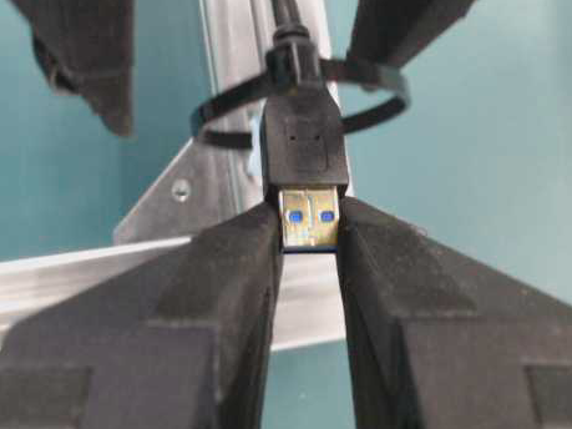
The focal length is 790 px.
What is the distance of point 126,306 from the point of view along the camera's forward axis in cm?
8.8

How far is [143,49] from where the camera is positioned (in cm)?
21.9

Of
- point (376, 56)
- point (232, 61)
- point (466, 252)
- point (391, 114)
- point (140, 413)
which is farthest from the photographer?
point (466, 252)

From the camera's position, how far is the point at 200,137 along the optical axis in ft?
0.542

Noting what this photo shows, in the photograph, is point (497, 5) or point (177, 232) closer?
point (177, 232)

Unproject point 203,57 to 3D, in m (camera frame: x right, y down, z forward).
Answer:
(-0.023, -0.044, 0.221)

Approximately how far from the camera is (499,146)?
0.764 feet

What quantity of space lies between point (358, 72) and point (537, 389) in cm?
7.0

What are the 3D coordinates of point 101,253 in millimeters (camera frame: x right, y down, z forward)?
(-43, 9, 183)

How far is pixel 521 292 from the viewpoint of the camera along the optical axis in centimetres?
10.1

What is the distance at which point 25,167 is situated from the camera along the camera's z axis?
0.690ft

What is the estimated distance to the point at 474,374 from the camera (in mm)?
74

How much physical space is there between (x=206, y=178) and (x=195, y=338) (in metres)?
0.116

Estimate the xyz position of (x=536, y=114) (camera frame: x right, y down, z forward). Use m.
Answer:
(0.075, -0.030, 0.236)

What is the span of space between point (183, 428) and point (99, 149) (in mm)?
156

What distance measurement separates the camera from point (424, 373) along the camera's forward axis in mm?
75

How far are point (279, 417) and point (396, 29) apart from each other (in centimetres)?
12.9

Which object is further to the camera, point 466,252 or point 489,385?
point 466,252

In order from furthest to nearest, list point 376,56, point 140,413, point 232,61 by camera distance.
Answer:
point 232,61
point 376,56
point 140,413

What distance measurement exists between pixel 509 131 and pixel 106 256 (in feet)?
0.405

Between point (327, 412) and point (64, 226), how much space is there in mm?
87

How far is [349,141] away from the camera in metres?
0.226

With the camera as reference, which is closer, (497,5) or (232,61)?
(232,61)
